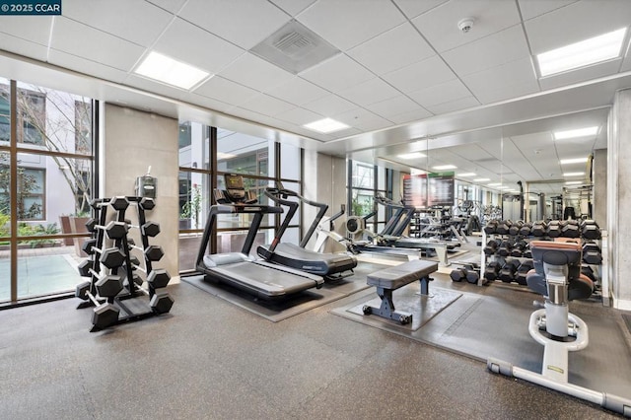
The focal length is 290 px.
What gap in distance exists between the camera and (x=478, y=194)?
762 cm

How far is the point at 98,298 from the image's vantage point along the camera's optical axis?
342cm

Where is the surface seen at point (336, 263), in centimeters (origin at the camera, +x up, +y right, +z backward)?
(-88, 35, -470)

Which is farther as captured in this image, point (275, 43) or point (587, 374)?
point (275, 43)

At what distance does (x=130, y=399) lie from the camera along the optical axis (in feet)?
6.26

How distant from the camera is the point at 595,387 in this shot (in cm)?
202

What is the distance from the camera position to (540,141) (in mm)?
5789

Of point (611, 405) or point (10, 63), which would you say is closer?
point (611, 405)

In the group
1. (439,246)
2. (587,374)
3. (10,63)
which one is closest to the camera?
(587,374)

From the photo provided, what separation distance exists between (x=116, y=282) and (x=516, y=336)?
13.3 feet

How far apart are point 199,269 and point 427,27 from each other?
181 inches

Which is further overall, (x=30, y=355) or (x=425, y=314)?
(x=425, y=314)

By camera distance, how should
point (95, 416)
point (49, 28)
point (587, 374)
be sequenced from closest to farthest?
point (95, 416), point (587, 374), point (49, 28)

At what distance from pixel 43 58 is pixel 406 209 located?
7215 mm

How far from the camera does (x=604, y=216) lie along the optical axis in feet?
19.2

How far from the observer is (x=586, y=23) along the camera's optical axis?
252cm

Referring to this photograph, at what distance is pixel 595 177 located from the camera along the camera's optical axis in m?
5.61

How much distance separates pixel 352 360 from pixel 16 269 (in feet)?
14.8

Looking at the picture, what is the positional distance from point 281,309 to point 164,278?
4.72 ft

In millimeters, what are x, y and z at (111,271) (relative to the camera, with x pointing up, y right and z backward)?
(-692, -2286, -3207)

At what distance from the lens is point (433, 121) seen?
5.09m

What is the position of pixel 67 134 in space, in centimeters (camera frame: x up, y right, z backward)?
(111, -365, -421)

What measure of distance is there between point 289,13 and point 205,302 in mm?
3486
